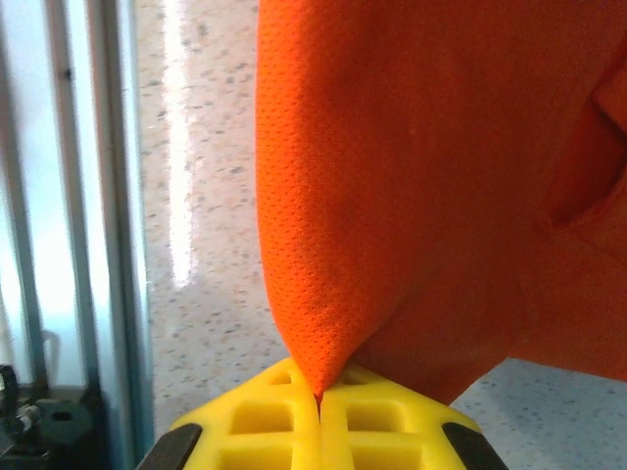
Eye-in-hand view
Find the real distance, not the image one, between the point at (534, 361) and the point at (506, 105).
A: 3 inches
B: 5 inches
B: 5 inches

Determine the distance from the point at (595, 86) to the point at (282, 412).
A: 7 inches
B: 3 inches
A: 7 inches

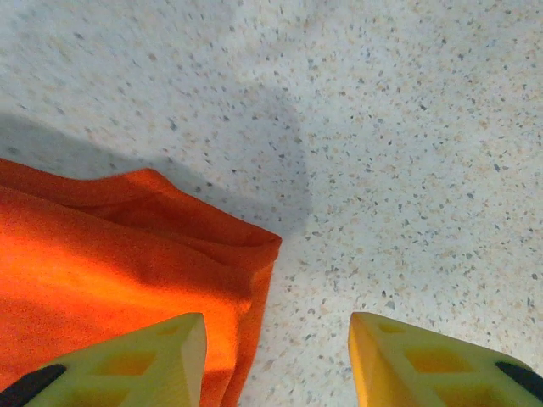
Find the real distance, not the image one, between the point at (202, 82) and the point at (136, 133). In inches, please. Round it.
2 inches

Determine the distance from the point at (456, 229) to the point at (230, 393).
A: 11 inches
B: 6 inches
B: 6 inches

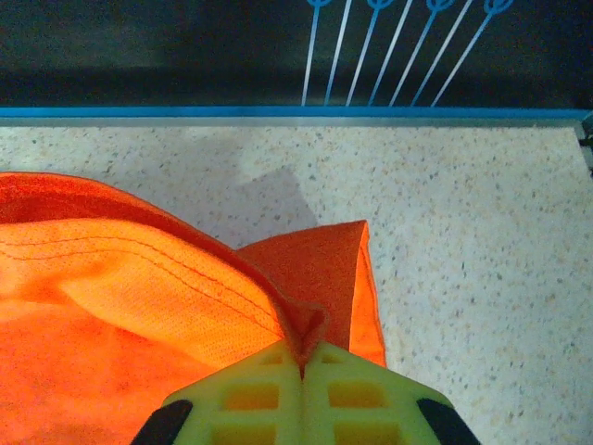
Find the real distance, not the image one, between the point at (523, 327) and the point at (75, 109).
A: 14 inches
B: 8 inches
A: 14 inches

Determine the distance from the point at (470, 227) to the point at (425, 331).
A: 5 inches
B: 3 inches
B: 3 inches

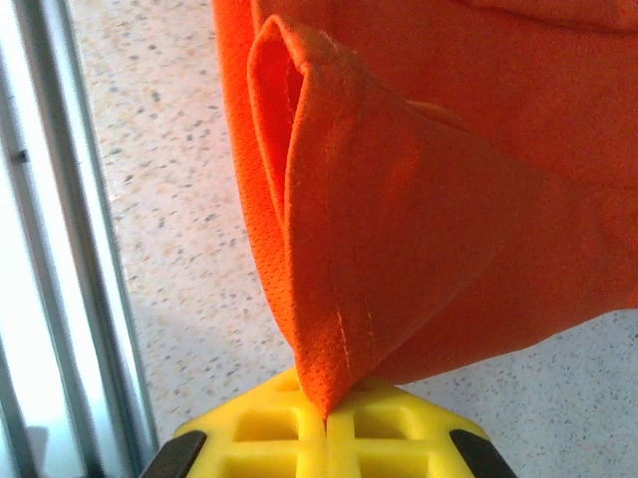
Find the real distance, not the image one, between the point at (107, 394) and the point at (599, 196).
A: 12 inches
B: 6 inches
A: 12 inches

Determine the distance from the point at (343, 437) to the point at (208, 362).
A: 7 inches
B: 3 inches
C: 1 inch
D: 2 inches
A: 7 inches

